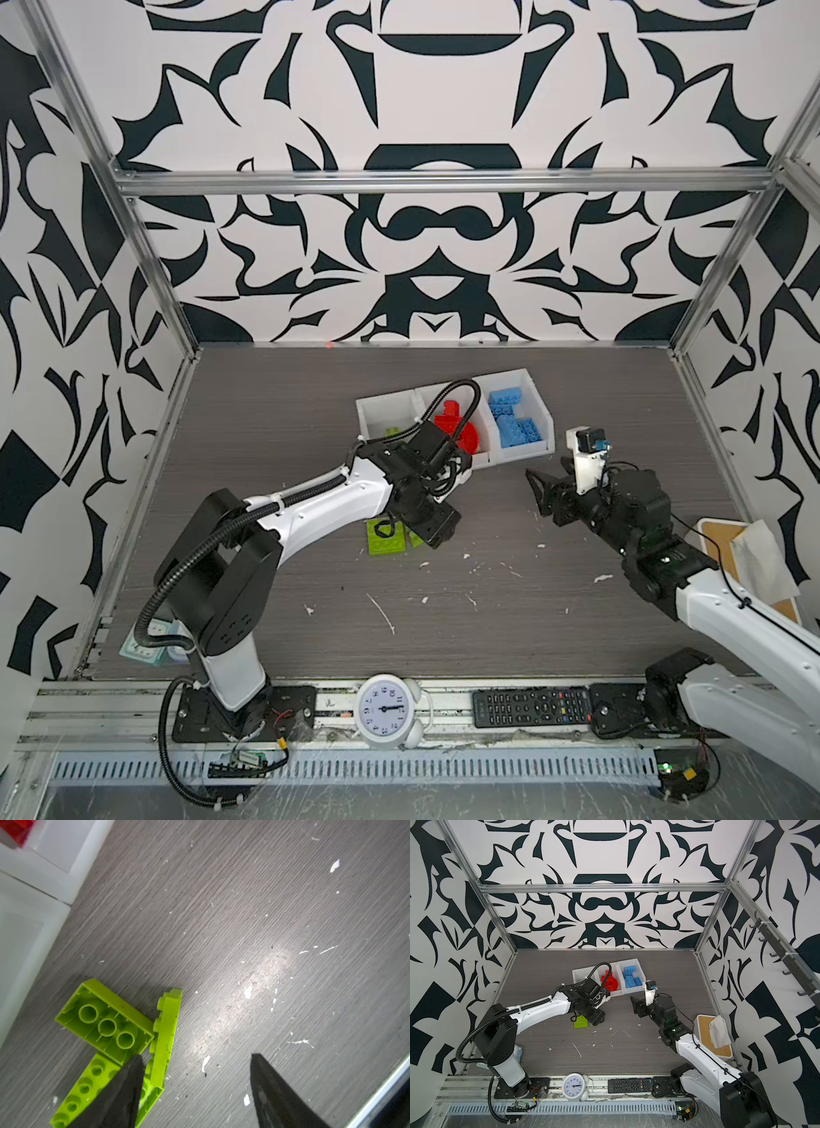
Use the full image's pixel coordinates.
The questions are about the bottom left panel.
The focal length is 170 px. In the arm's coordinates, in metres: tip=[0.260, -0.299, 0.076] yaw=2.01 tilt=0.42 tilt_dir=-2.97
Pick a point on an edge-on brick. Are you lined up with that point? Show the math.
Edge-on brick: pixel (166, 1033)
Going straight down, the gripper lands at: (184, 1022)
Offset right in the picture ≈ -0.016 m
Offset up in the picture ≈ 0.004 m
Picture right, in the arm's axes = (cos(yaw), sin(yaw)) = (cos(2.01), sin(2.01)) = (-0.425, 0.905)
Picture up, in the arm's axes = (-sin(yaw), cos(yaw)) = (-0.905, -0.425)
Move = offset right * picture right + offset up * picture up = -0.016 * (-0.425, 0.905) + 0.004 * (-0.905, -0.425) = (0.003, -0.016) m
Goal = tip + move = (0.260, -0.299) + (0.003, -0.016) = (0.263, -0.315) m
Length of the move = sqrt(0.003^2 + (-0.016)^2) = 0.016 m
Lined up (within 0.02 m)? 0.016 < 0.02, so yes
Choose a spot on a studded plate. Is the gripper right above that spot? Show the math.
Studded plate: pixel (84, 1083)
Going straight down, the gripper lands at: (184, 1022)
Offset right in the picture ≈ -0.078 m
Offset up in the picture ≈ -0.033 m
Picture right, in the arm's axes = (cos(yaw), sin(yaw)) = (cos(2.01), sin(2.01)) = (-0.425, 0.905)
Picture up, in the arm's axes = (-sin(yaw), cos(yaw)) = (-0.905, -0.425)
Move = offset right * picture right + offset up * picture up = -0.078 * (-0.425, 0.905) + (-0.033) * (-0.905, -0.425) = (0.063, -0.057) m
Goal = tip + move = (0.260, -0.299) + (0.063, -0.057) = (0.323, -0.356) m
Length of the move = sqrt(0.063^2 + (-0.057)^2) = 0.085 m
Lined up (within 0.02 m)? 0.085 >= 0.02, so no
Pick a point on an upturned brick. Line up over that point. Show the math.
Upturned brick: pixel (104, 1026)
Going straight down, the gripper lands at: (184, 1022)
Offset right in the picture ≈ -0.063 m
Offset up in the picture ≈ 0.007 m, after correcting for the viewing angle (in raw pixels, the point is below the landing spot)
Picture right, in the arm's axes = (cos(yaw), sin(yaw)) = (cos(2.01), sin(2.01)) = (-0.425, 0.905)
Picture up, in the arm's axes = (-sin(yaw), cos(yaw)) = (-0.905, -0.425)
Move = offset right * picture right + offset up * picture up = -0.063 * (-0.425, 0.905) + 0.007 * (-0.905, -0.425) = (0.020, -0.060) m
Goal = tip + move = (0.260, -0.299) + (0.020, -0.060) = (0.280, -0.359) m
Length of the move = sqrt(0.020^2 + (-0.060)^2) = 0.063 m
Lined up before moving (within 0.02 m)? 0.063 >= 0.02, so no
